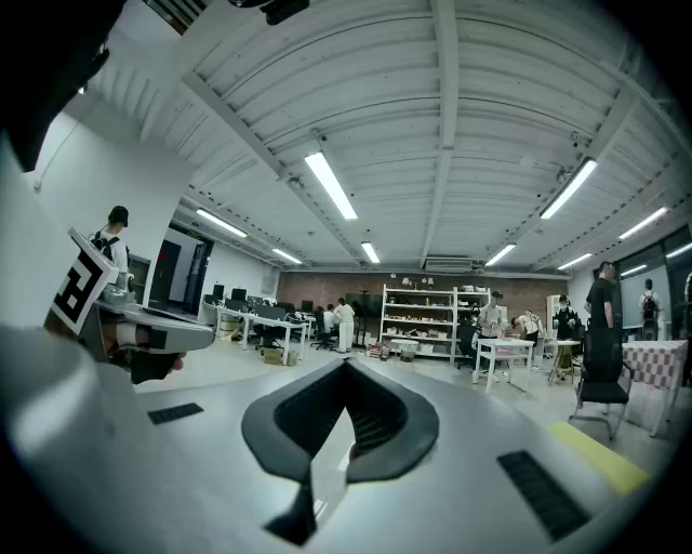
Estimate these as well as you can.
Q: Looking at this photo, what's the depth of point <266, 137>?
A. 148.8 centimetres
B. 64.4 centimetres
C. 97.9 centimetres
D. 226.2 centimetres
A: A
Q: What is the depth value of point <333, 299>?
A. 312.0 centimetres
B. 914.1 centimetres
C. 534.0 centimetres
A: C
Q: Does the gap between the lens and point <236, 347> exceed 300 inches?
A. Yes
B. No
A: B
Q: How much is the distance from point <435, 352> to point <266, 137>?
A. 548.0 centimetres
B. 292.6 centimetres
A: A
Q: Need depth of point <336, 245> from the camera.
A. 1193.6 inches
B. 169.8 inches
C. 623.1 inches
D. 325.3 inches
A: B
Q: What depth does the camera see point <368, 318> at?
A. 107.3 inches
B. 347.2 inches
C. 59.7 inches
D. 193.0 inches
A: D
